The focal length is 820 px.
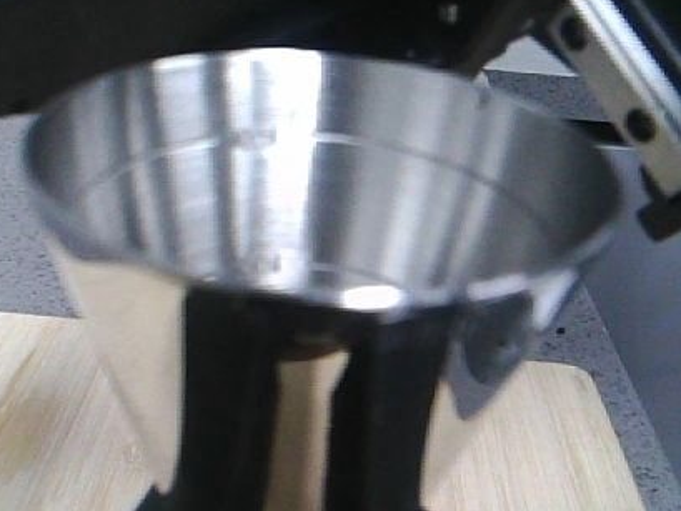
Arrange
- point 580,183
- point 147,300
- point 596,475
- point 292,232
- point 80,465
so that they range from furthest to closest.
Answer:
point 596,475
point 80,465
point 292,232
point 580,183
point 147,300

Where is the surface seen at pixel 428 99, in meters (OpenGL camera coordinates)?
(0.010, 0.018, -0.096)

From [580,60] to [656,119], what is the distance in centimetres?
1.4

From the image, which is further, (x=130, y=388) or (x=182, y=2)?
(x=182, y=2)

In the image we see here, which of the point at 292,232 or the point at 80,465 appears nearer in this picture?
the point at 292,232

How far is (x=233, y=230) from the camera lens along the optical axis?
9.7cm

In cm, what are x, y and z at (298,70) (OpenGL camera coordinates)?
(-0.5, 2.1, -9.4)

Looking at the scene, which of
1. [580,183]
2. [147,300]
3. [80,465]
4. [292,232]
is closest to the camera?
[147,300]

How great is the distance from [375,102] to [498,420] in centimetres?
21.0

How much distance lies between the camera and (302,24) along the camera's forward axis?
0.380 ft

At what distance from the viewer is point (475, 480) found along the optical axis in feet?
0.851

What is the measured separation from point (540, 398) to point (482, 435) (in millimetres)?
33

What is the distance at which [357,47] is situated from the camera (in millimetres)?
119

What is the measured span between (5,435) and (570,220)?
0.221 meters

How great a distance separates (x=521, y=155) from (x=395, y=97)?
16 mm

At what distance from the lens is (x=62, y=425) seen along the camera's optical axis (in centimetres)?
25.8

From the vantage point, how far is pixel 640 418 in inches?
12.88

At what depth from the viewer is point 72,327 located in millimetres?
306

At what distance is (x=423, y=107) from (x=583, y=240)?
2.8 centimetres

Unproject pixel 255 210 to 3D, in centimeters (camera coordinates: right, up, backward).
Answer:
(-1.0, 0.5, -9.8)

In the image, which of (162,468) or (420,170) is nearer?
(162,468)

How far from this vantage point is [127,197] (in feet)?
0.278

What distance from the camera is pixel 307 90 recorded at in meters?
0.095
